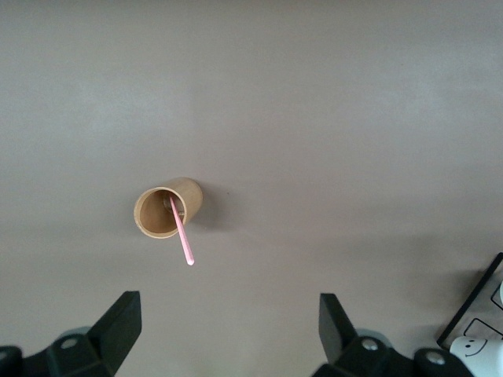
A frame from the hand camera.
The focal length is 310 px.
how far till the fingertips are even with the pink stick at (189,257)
Roughly 9.3 inches ahead of the tips.
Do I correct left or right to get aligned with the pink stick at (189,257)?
Left, judging by the image.
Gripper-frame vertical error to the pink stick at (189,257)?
The gripper should go 2.3 inches down.
